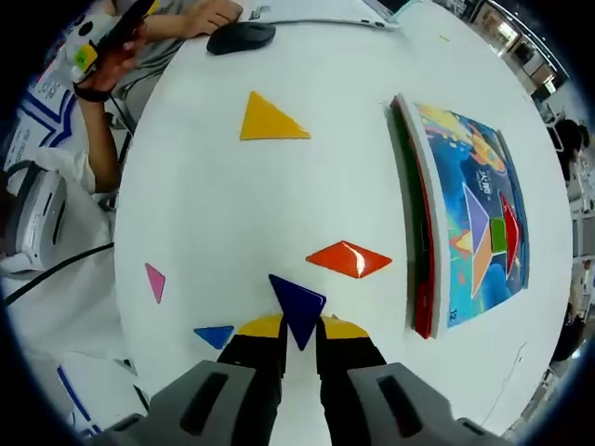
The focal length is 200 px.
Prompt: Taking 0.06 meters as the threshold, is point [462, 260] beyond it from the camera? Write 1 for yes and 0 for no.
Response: 1

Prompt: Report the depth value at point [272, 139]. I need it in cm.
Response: It's about 15.0 centimeters away.

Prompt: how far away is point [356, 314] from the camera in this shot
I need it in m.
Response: Roughly 0.131 meters.

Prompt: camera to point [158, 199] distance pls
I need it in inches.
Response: Somewhere near 5.8 inches.

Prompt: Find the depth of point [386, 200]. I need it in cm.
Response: Approximately 14.1 centimeters.

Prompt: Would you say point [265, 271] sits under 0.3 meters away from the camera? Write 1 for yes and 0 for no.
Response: 1

